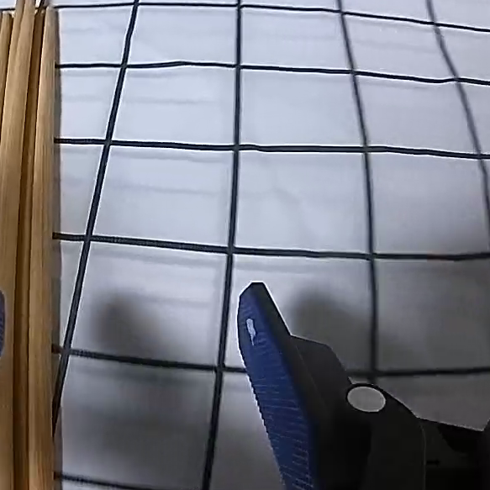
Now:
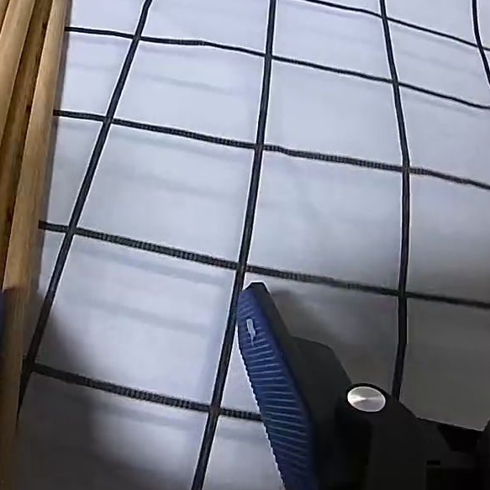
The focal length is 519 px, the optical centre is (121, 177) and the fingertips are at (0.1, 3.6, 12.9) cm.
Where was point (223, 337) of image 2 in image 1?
[221, 308]
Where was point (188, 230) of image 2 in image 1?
[182, 225]
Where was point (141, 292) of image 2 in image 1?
[148, 280]
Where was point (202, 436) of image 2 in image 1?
[212, 392]
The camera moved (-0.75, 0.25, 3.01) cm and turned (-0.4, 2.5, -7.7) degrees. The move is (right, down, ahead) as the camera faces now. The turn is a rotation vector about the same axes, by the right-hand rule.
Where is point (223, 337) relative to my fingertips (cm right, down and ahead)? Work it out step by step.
Match in image 1: (221, 308)
Lens distortion: small
With the camera's turn undone = (221, 308) rotated by (0.4, -2.5, 7.7) degrees = (180, 314)
Shift in x = 180 − 223 = -43 px
Pixels from centre = 180 − 121 = 59 px
Depth = (focal length × move right − pixels from centre × move ahead) / shift = (519 × (-0.75) − 59 × 3.01) / (-43) = (-389.25 − 177.59) / (-43) = -566.84 / (-43) = 13.2 cm
Right of the camera ≈ 2.7 cm
Down from the camera ≈ 4.3 cm
Offset = (right, down, depth) − fingertips = (2.7, 4.3, 13.2) − (0.1, 3.6, 12.9) = (2.6, 0.7, 0.3) cm
Between the fingers? maybe
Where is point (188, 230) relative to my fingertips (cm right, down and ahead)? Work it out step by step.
Match in image 1: (182, 225)
Lens distortion: small
With the camera's turn undone = (182, 225) rotated by (0.4, -2.5, 7.7) degrees = (152, 227)
Shift in x = 152 − 188 = -36 px
Pixels from centre = 152 − 121 = 31 px
Depth = (focal length × move right − pixels from centre × move ahead) / shift = (519 × (-0.75) − 31 × 3.01) / (-36) = (-389.25 − 93.31) / (-36) = -482.56 / (-36) = 13.4 cm
Right of the camera = (x − centre x) × depth / focal length = (188 − 121) × 13.4 / 519 = 1.7 cm
Down from the camera = (y − centre y) × depth / focal length = (230 − 177) × 13.4 / 519 = 1.4 cm
Offset = (right, down, depth) − fingertips = (1.7, 1.4, 13.4) − (0.1, 3.6, 12.9) = (1.6, -2.2, 0.5) cm
Between the fingers? no
